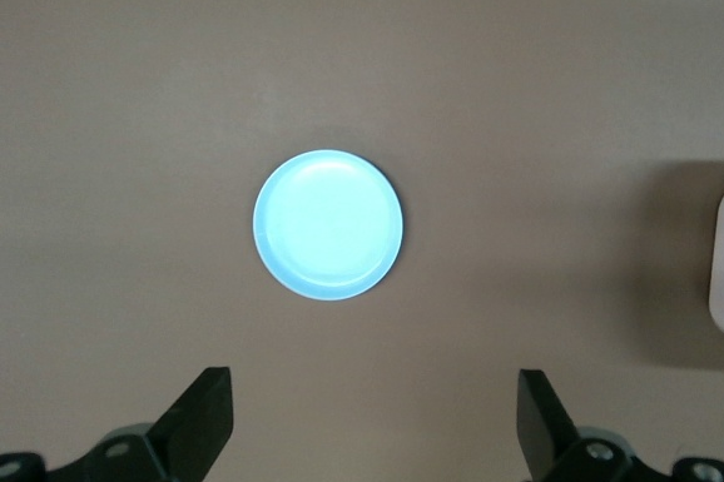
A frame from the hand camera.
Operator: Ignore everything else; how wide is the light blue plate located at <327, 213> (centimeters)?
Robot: 18.5 cm
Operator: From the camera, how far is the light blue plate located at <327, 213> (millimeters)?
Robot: 604 mm
